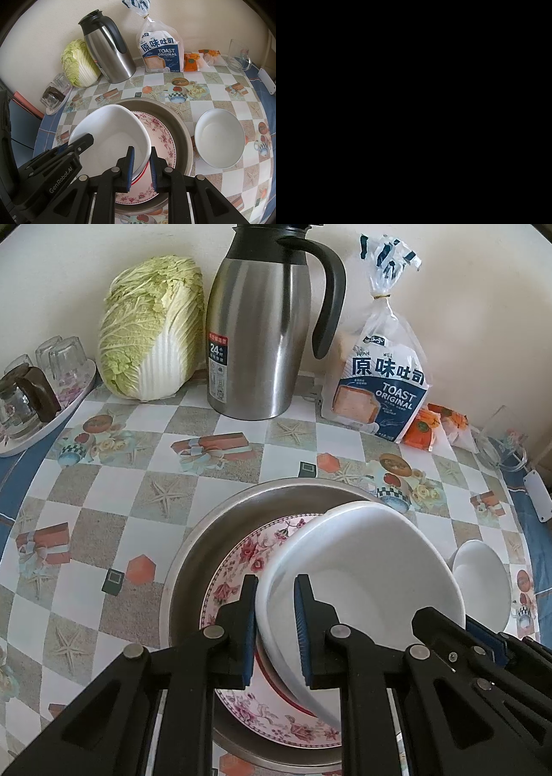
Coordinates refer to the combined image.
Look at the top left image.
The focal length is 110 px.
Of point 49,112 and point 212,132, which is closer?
point 212,132

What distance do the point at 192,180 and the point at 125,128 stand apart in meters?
0.115

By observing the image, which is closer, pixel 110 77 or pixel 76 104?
pixel 110 77

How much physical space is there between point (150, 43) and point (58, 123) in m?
0.493

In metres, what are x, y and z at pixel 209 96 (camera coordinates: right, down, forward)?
(0.192, -0.068, 0.241)

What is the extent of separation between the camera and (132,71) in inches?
14.08

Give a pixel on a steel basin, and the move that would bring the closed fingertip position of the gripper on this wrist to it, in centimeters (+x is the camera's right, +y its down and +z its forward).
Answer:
(180, 124), offset (7.2, -3.1, 4.8)

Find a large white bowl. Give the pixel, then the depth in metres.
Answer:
(112, 130), 0.167 metres

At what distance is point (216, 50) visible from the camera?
26.1 cm

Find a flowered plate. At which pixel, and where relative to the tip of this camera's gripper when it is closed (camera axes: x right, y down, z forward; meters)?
[160, 130], offset (0.038, -0.018, 0.066)

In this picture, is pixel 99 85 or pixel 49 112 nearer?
pixel 99 85

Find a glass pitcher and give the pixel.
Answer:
(238, 55)

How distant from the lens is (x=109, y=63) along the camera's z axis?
29.8cm

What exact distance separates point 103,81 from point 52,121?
34.4 cm

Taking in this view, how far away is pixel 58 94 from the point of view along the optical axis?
1.308 feet

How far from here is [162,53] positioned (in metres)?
0.252

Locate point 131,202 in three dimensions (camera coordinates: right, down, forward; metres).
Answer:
(-0.015, 0.136, 0.137)

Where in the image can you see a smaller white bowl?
(219, 138)

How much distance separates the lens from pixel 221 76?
255 millimetres

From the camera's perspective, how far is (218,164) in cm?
13.9

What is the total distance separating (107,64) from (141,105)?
0.659 feet

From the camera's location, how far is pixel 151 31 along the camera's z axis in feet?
0.686
